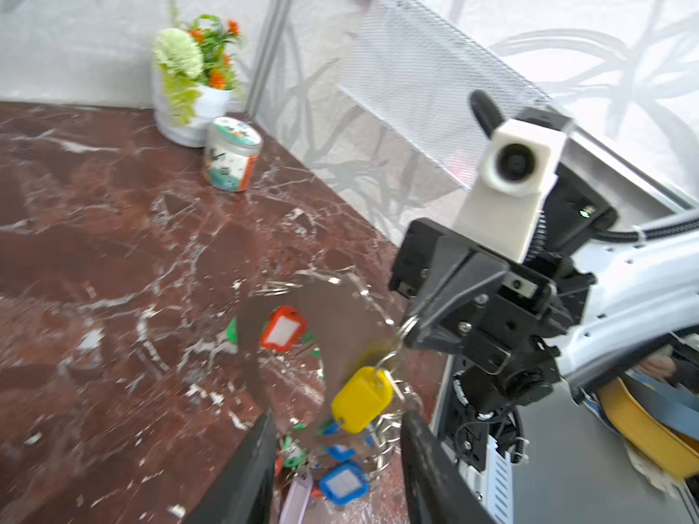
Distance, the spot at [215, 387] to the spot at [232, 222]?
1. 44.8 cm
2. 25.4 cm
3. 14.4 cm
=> 2
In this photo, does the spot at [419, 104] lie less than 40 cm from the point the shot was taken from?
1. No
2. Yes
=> 1
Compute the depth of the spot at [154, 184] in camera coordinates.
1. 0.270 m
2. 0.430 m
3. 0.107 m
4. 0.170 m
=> 2
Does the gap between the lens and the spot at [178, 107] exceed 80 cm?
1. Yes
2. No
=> 2
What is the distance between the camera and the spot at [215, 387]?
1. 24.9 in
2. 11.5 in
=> 2
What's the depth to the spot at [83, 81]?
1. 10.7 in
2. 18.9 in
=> 2
